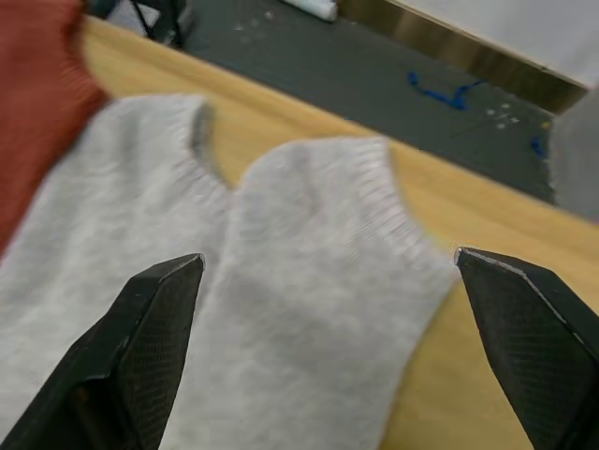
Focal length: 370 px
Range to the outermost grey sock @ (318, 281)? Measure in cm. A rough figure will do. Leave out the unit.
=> 13
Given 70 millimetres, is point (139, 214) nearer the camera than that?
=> No
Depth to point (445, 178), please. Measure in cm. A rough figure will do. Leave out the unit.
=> 15
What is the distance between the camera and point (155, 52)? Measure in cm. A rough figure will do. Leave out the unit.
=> 17
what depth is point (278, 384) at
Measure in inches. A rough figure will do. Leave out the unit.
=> 5
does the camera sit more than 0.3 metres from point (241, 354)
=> No
